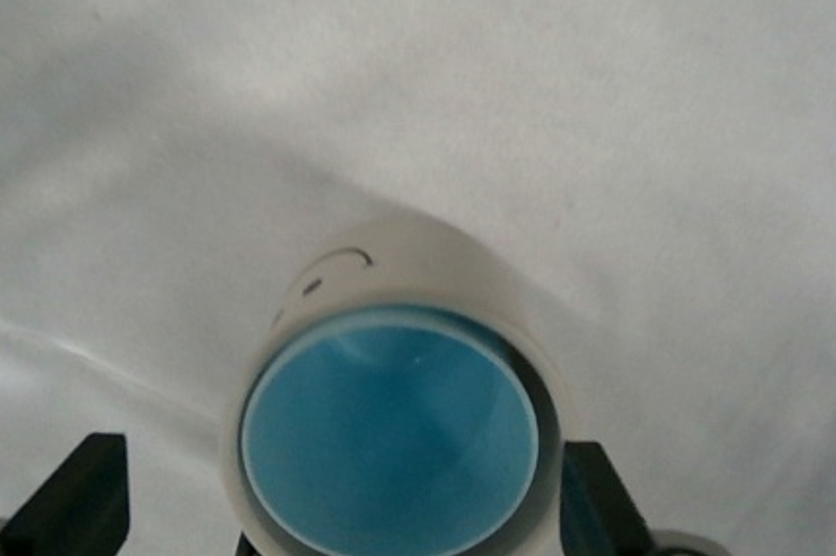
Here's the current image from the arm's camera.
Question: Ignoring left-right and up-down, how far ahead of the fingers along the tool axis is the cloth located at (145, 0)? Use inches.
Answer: 3.9 inches

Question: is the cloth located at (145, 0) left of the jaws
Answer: yes

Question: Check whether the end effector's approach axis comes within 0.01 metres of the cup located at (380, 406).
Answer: no

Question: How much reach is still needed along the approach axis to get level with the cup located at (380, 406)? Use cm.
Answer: 9.3 centimetres

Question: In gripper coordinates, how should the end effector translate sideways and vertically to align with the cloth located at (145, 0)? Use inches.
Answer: 2.9 inches to the left, then 4.6 inches up

